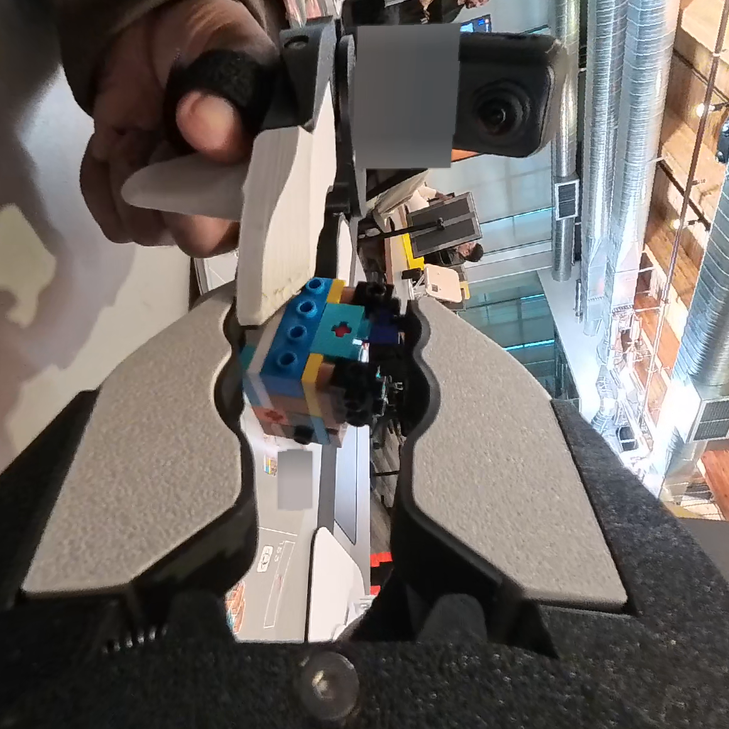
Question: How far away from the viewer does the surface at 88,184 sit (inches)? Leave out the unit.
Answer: 7.4

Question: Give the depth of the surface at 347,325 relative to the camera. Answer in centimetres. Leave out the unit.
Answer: 12.1

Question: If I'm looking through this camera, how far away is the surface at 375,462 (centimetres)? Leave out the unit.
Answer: 467.1

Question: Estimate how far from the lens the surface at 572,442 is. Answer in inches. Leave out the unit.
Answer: 3.5

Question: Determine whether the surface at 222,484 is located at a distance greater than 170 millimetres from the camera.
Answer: nope

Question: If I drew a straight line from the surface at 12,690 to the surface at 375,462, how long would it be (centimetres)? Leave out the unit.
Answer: 469.2

